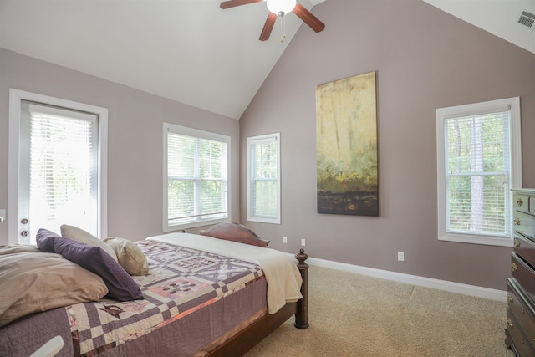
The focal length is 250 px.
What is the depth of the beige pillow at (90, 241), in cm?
172.8
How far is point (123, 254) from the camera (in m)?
1.76
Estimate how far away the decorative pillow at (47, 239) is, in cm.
169.3
